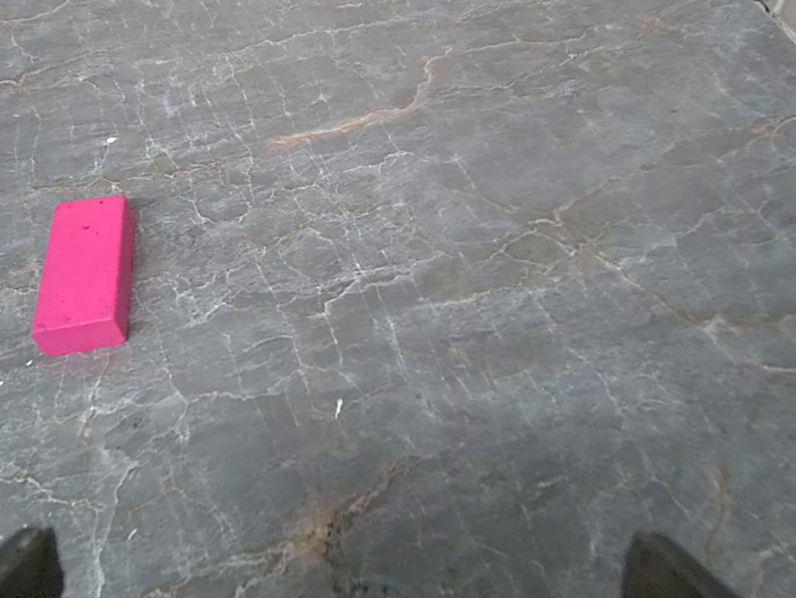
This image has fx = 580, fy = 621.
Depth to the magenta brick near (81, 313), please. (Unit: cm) Roughly 20.6 cm.
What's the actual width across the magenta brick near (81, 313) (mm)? I'd put it at 33 mm.
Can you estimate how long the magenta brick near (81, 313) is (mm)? My estimate is 60 mm.
